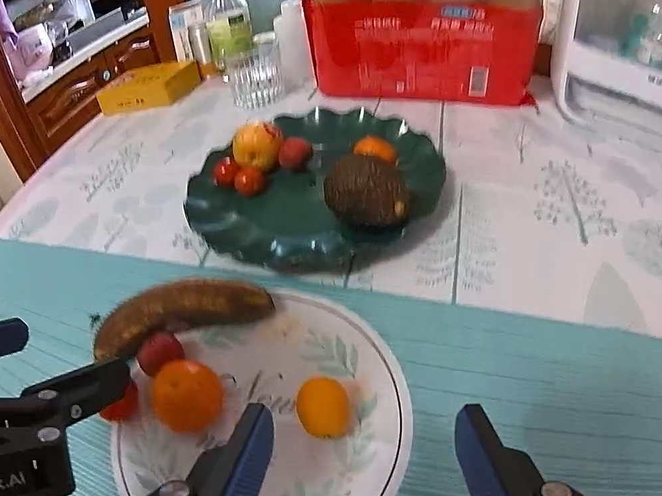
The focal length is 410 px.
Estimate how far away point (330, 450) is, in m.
0.229
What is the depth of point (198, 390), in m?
0.222
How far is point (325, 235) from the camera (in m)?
0.327
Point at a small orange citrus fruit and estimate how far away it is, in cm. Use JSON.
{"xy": [322, 407], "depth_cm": 21.9}
